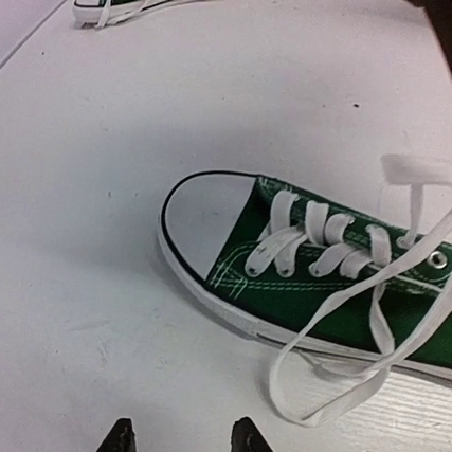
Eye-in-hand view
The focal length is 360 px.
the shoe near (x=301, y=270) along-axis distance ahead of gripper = 9.3 cm.
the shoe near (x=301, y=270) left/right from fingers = Right 5.7 cm.
